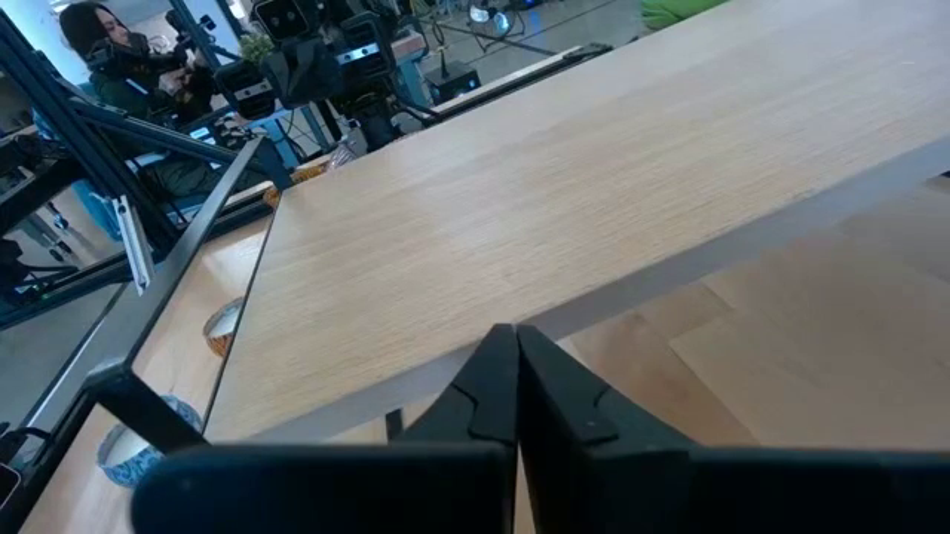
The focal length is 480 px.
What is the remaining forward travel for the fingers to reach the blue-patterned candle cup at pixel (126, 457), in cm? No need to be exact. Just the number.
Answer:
16
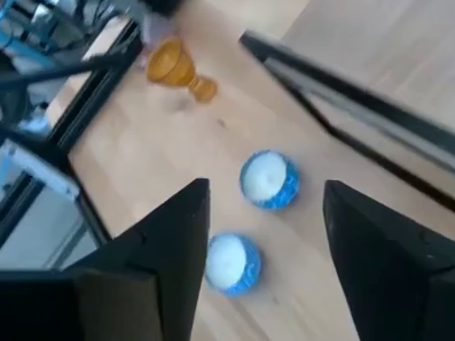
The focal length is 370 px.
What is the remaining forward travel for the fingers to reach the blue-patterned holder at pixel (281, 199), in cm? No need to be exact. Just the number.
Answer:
24
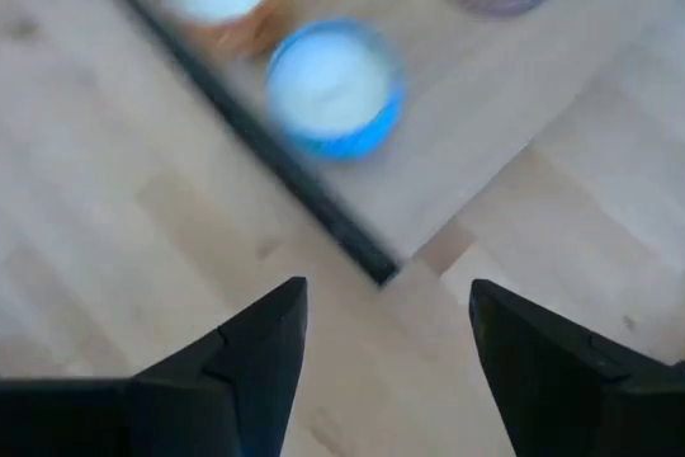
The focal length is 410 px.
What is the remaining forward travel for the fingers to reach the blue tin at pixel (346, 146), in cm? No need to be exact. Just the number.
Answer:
9
